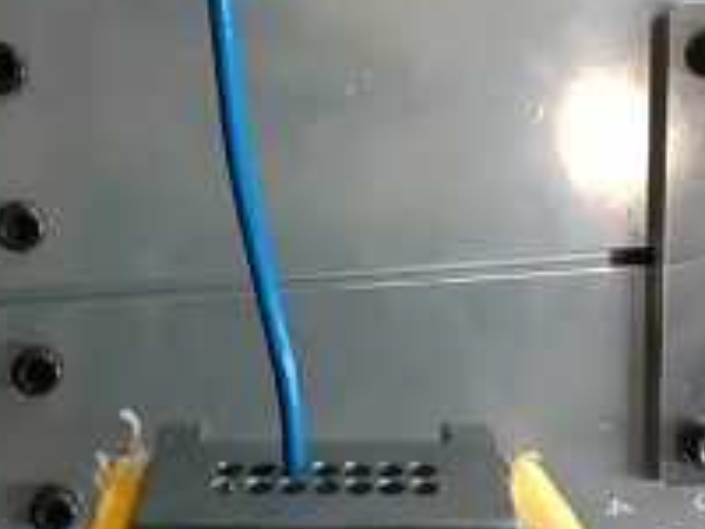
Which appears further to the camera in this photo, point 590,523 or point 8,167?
point 590,523

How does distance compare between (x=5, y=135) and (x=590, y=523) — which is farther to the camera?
(x=590, y=523)

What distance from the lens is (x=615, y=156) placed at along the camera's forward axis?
22.2 cm

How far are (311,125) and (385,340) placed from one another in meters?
0.05

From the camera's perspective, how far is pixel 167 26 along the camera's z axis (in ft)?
0.69

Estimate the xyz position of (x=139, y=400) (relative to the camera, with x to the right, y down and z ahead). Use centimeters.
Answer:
(-4.5, 2.8, 22.0)

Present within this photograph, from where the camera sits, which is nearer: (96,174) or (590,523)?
(96,174)

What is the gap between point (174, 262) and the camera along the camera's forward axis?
0.22 m

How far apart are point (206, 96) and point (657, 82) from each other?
90 millimetres

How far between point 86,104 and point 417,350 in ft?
0.28

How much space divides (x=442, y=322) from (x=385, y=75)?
52 millimetres

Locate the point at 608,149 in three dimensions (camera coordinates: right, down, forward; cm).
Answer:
(5.2, -2.3, 22.2)

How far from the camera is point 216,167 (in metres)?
0.21

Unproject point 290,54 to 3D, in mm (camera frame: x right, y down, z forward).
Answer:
(-12, -41, 212)

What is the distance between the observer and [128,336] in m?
0.22

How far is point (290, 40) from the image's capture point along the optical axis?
0.696 feet

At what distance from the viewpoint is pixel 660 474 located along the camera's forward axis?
9.11 inches

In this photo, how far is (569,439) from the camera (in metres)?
0.23

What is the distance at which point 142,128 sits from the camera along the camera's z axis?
0.21 m

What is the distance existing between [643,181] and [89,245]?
114 millimetres

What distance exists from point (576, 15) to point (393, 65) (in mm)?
37
